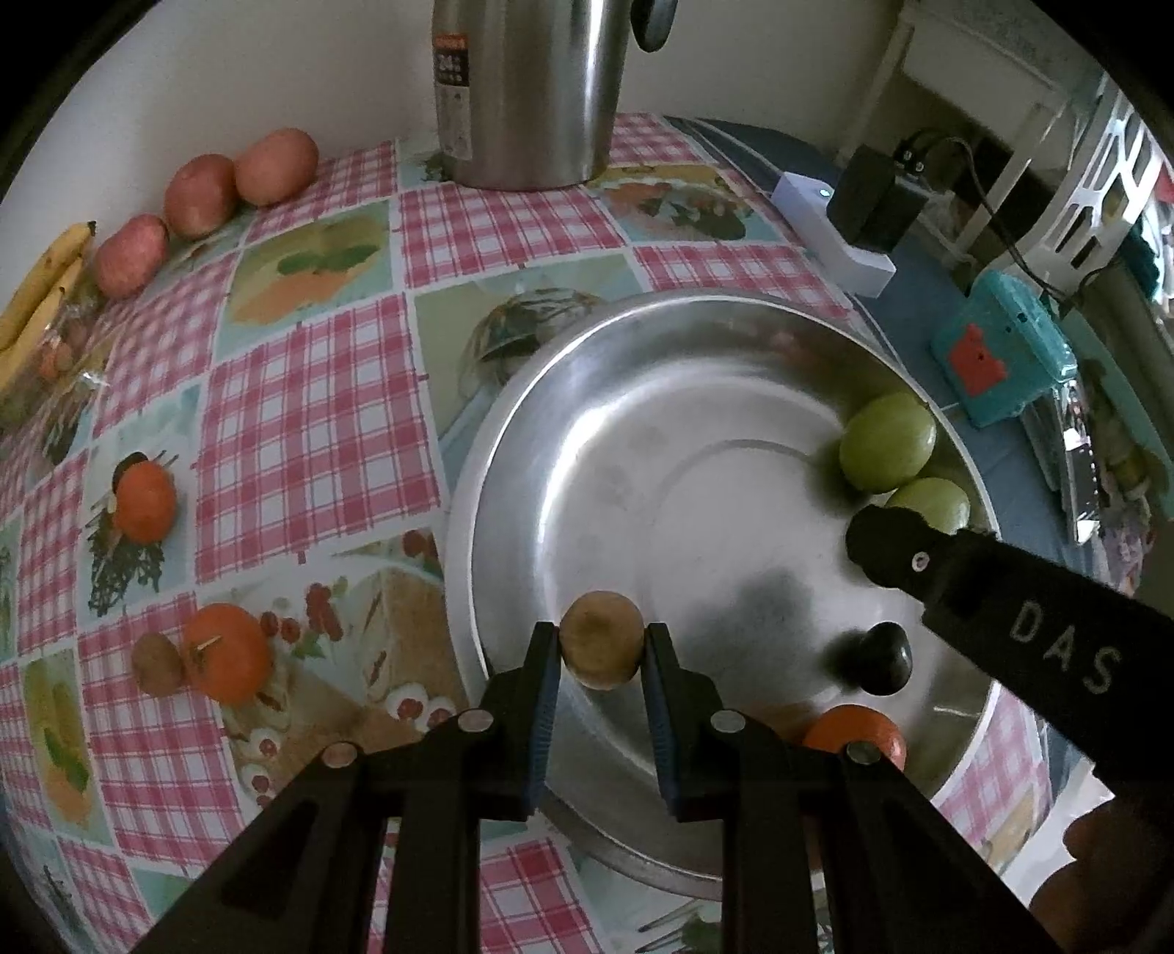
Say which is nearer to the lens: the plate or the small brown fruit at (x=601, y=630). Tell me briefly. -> The small brown fruit, it seems.
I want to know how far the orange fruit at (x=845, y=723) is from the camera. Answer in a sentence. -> The depth is 12.2cm.
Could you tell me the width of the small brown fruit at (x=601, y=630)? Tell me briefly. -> roughly 2.1cm
